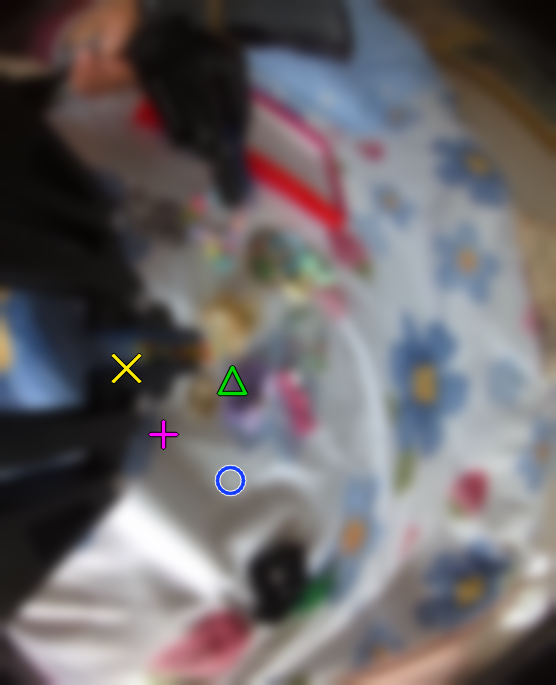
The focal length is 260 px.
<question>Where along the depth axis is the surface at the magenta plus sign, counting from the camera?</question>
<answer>Approximately 0.139 metres.</answer>
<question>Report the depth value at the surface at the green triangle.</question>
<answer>Approximately 0.186 metres.</answer>
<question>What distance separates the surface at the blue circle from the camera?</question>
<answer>Approximately 0.164 metres.</answer>
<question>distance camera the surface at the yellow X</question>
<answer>Approximately 0.076 metres.</answer>
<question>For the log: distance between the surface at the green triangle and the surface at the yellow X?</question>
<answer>Approximately 0.113 metres.</answer>
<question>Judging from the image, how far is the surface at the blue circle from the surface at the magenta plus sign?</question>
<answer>Approximately 0.059 metres.</answer>
